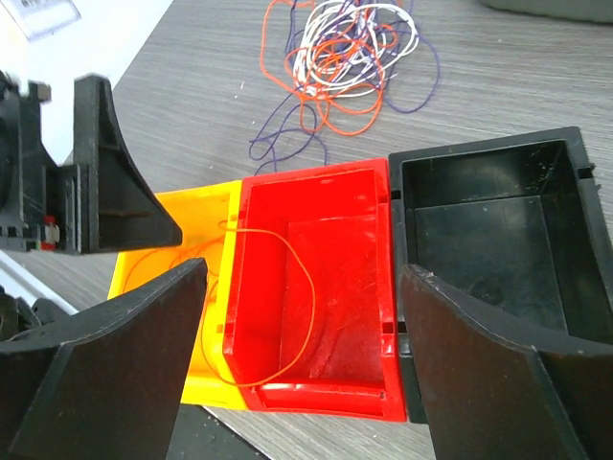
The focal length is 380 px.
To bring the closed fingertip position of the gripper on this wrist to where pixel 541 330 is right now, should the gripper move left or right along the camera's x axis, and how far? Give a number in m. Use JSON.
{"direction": "right", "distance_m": 0.056}

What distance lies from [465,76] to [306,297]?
264 millimetres

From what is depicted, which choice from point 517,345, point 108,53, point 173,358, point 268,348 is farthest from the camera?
point 108,53

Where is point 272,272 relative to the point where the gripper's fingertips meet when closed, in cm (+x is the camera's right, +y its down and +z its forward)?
(-2.8, 1.9, 17.6)

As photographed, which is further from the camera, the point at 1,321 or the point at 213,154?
the point at 213,154

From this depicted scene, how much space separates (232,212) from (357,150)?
148mm

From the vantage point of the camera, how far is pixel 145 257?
34.0 centimetres

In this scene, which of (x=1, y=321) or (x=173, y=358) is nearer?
(x=173, y=358)

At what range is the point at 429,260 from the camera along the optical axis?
1.007 feet

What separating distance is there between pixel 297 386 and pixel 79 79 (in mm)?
238

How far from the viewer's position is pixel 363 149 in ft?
1.24

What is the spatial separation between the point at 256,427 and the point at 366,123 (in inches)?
11.96

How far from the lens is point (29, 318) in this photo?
0.38 metres

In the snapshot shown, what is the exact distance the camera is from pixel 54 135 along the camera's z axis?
0.59 metres

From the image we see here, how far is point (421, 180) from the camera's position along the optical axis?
283 millimetres

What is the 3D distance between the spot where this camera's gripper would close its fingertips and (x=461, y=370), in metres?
0.07

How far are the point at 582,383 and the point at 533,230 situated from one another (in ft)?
0.89

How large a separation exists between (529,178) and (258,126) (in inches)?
11.40

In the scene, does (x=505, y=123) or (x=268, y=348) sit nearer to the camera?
(x=268, y=348)

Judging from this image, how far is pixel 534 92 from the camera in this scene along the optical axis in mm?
333

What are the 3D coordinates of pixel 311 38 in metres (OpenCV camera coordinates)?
(0.005, -0.233, 0.456)

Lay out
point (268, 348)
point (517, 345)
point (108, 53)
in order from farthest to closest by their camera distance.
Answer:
point (108, 53) > point (268, 348) > point (517, 345)

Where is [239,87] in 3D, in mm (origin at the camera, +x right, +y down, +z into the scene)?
(-87, -181, 477)

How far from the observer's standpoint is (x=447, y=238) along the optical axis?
1.008 feet

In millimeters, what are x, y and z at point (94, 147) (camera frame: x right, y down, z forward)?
(-121, -46, 210)

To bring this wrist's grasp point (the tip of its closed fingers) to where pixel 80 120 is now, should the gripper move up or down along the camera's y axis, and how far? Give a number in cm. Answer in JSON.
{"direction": "up", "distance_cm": 8.0}

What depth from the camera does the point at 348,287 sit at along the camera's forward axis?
12.72 inches
